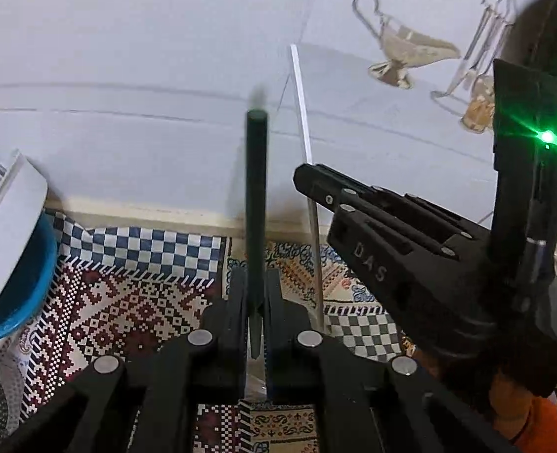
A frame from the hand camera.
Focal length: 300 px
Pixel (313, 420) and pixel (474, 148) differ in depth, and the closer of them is pixel (313, 420).
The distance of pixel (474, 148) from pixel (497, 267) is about 33.9 cm.
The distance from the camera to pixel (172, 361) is 7.0 cm.
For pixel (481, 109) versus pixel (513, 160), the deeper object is pixel (481, 109).
